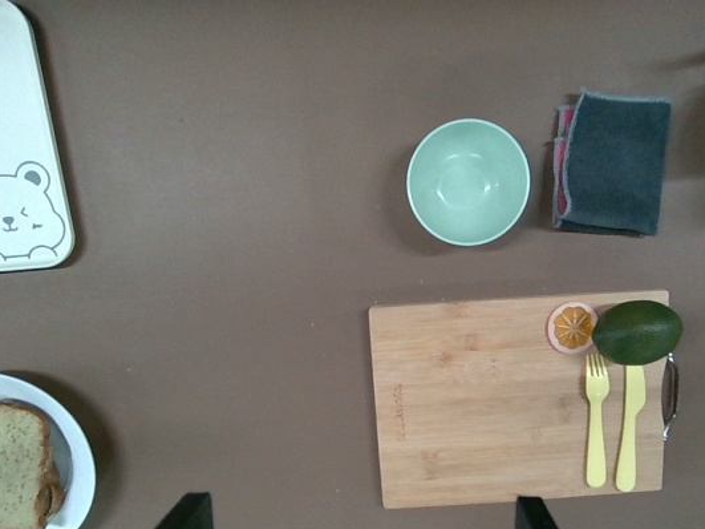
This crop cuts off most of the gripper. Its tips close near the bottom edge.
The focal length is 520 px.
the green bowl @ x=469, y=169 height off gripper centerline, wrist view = up 173 mm
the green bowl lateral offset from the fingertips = right 83 mm
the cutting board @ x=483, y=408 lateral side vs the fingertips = right
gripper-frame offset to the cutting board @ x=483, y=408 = right 106 mm, down 87 mm, forward 408 mm
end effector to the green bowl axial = 389 mm
